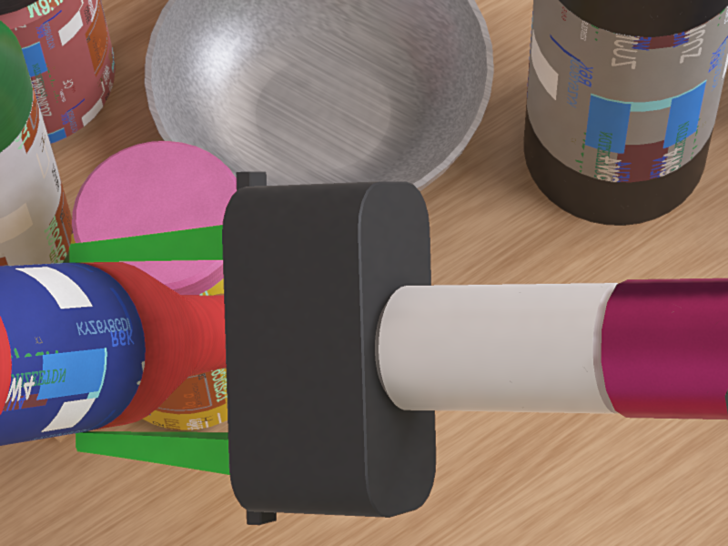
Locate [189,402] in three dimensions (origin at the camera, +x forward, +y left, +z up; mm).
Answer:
(933, 76, -57)

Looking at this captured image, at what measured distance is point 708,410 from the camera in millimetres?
636

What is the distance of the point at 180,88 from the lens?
40.36 inches

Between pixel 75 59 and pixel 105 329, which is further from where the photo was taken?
pixel 75 59

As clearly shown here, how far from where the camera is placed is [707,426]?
0.958 m

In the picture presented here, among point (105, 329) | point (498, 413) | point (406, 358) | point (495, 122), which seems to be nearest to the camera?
point (406, 358)

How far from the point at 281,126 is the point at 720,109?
21.3 cm

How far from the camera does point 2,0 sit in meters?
0.933

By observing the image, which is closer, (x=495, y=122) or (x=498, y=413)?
(x=498, y=413)

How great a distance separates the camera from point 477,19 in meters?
1.012

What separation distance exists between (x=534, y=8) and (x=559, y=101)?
0.144ft

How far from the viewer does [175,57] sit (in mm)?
1027

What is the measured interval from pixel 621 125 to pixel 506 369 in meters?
0.297

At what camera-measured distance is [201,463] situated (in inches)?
28.46

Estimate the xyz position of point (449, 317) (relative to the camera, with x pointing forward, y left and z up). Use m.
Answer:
(0.670, -0.027, -0.014)

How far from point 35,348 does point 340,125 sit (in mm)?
370

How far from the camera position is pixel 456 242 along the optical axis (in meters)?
1.007

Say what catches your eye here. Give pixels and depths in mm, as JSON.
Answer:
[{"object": "bowl", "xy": [322, 85], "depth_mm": 1046}]
